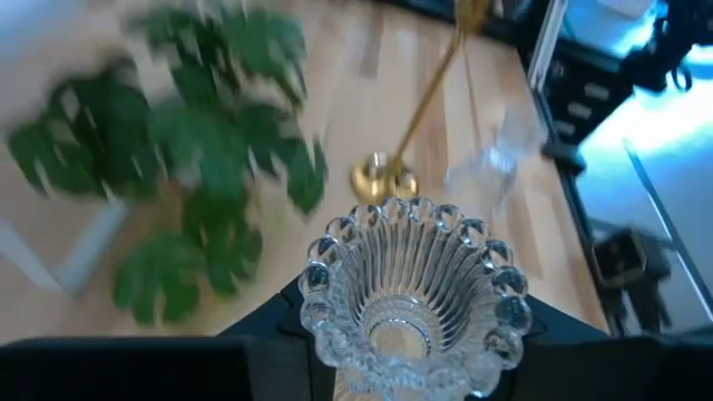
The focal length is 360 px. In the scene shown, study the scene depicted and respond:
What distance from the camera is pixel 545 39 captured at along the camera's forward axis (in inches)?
21.46

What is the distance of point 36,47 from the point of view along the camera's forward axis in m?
0.34

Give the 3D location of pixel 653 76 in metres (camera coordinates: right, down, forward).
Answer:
(0.527, -0.228, 0.638)

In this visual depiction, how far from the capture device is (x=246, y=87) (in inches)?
9.28

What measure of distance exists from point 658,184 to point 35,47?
2.69 metres

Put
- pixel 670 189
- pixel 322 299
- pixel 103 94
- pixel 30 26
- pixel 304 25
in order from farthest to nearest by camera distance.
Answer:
1. pixel 670 189
2. pixel 304 25
3. pixel 30 26
4. pixel 103 94
5. pixel 322 299

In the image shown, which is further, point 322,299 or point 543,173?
point 543,173

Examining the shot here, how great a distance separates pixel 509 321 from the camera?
0.207ft

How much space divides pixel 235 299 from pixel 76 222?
12.8 cm

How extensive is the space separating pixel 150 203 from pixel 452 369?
28.3 cm

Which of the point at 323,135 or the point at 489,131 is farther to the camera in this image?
the point at 489,131

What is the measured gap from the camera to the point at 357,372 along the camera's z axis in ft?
0.21

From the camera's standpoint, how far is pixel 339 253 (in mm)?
78

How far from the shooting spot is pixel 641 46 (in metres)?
0.64

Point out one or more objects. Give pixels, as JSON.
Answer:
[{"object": "clear glass candle holder", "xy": [411, 289]}]

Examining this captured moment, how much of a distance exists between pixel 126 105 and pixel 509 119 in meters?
0.44

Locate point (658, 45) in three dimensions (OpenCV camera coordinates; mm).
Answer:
(518, -274, 616)

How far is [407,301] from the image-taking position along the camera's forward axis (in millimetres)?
88
